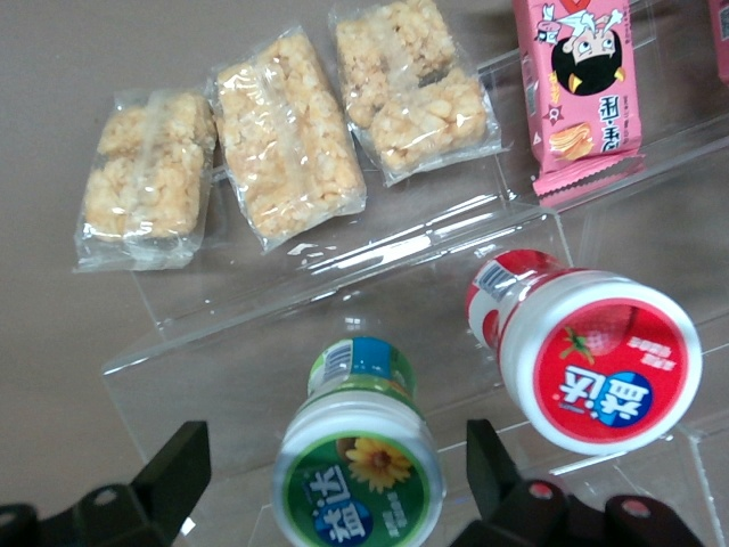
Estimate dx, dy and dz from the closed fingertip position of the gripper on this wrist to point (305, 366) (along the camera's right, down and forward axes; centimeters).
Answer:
(-3.4, 1.0, 14.8)

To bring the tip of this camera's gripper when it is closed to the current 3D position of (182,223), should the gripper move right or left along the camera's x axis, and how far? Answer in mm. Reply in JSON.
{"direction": "left", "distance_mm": 90}

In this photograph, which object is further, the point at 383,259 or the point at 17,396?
the point at 17,396

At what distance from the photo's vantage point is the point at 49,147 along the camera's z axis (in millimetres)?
284

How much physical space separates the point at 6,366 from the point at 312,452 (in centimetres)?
29.6

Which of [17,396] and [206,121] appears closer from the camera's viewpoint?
[206,121]

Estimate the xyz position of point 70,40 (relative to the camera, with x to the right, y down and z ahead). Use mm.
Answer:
(-188, -147, 273)

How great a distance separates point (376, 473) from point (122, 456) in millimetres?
269

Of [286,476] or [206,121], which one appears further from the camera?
[206,121]

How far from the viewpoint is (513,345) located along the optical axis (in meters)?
0.135

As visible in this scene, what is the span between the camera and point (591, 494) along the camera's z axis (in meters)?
0.194

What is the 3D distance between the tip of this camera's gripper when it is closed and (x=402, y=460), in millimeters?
30

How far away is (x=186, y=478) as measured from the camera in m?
0.122

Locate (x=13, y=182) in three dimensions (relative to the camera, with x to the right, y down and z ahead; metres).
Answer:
(-0.236, -0.060, 0.288)

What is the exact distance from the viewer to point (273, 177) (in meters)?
0.244

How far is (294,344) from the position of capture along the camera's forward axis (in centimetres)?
30.1

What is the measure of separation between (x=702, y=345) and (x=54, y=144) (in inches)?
17.96

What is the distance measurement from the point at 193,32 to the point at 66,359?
0.238 metres

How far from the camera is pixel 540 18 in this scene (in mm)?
207

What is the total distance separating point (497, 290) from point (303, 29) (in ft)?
0.676

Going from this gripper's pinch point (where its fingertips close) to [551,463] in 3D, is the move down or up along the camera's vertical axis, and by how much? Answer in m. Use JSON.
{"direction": "down", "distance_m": 0.083}

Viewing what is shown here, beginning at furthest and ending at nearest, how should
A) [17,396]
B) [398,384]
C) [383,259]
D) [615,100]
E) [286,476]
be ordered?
1. [17,396]
2. [383,259]
3. [615,100]
4. [398,384]
5. [286,476]

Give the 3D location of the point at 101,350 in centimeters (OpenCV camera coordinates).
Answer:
(-18.7, 5.3, 30.5)

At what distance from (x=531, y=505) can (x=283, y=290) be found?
0.745 ft

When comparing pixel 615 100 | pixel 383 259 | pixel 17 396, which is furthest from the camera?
pixel 17 396

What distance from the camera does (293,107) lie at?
0.786ft

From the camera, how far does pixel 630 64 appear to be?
0.688 ft
